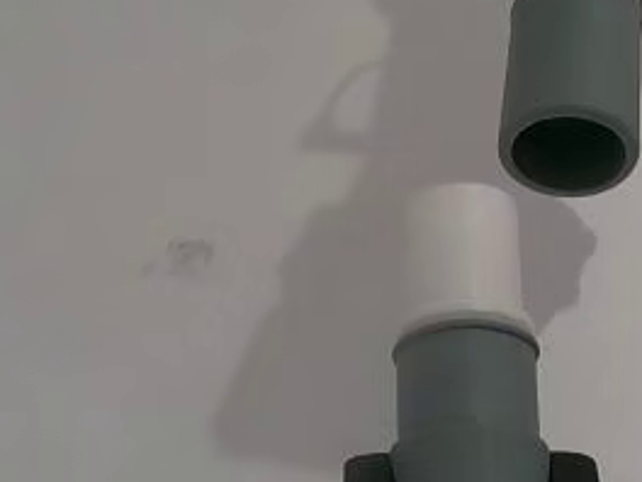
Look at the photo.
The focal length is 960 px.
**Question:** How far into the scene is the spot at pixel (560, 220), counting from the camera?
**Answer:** ~312 mm

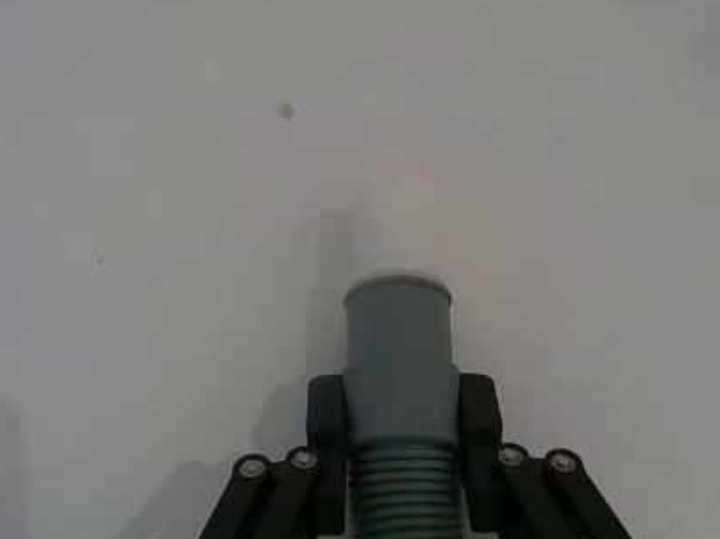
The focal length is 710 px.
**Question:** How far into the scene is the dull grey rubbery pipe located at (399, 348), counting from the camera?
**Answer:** ~161 mm

